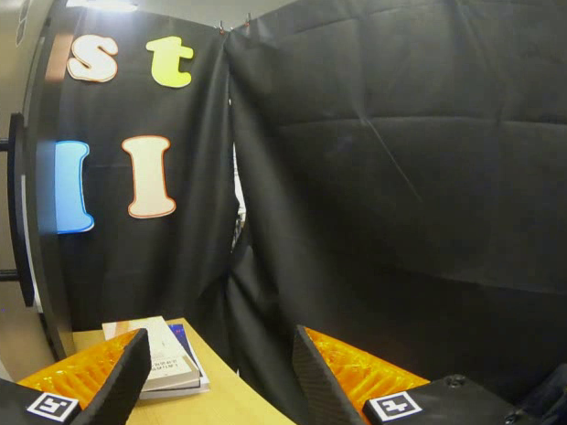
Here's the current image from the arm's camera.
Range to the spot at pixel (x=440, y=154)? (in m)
The spot at pixel (x=440, y=154) sits about 0.589 meters away.
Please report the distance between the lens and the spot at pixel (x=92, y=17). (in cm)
Roughly 66.8 centimeters from the viewpoint.
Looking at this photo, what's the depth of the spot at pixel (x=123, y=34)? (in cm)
I'd estimate 77.7 centimeters.
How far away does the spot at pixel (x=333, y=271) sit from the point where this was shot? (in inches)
31.7 inches or so.
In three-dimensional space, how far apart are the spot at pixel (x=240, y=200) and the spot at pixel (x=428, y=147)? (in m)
Looks like 0.736 meters.
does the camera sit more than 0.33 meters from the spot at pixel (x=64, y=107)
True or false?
True
